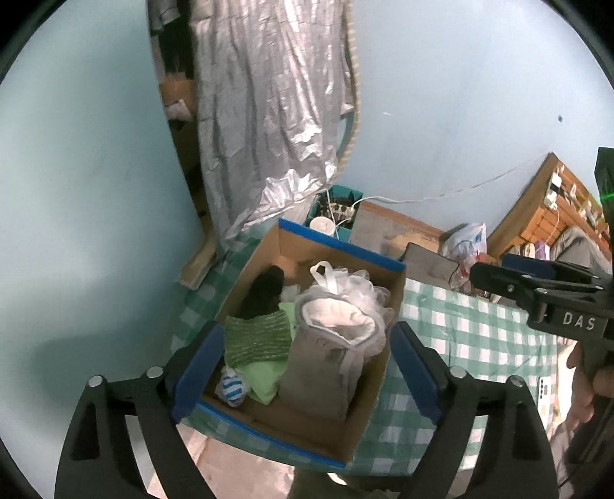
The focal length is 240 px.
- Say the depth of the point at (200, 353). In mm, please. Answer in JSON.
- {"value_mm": 83}
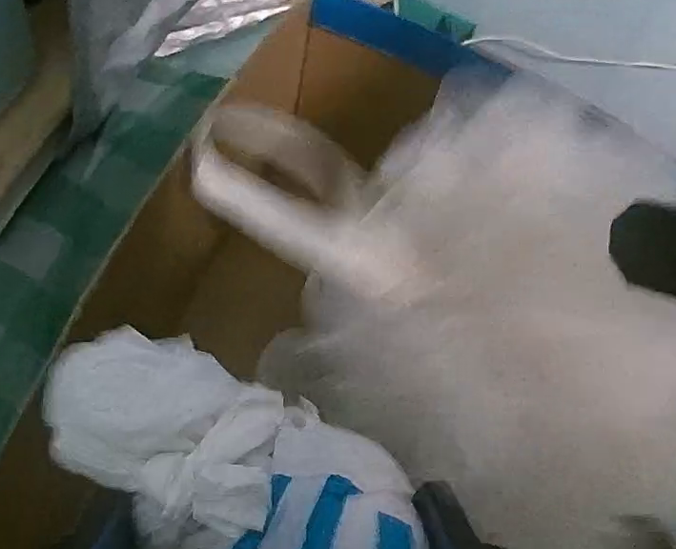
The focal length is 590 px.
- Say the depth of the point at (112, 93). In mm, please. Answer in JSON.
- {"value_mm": 303}
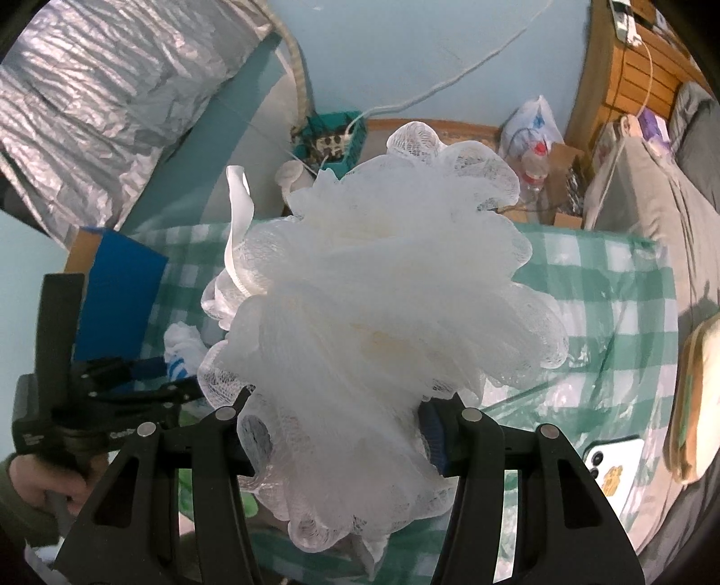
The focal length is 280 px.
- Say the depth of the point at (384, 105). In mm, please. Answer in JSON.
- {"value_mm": 1035}
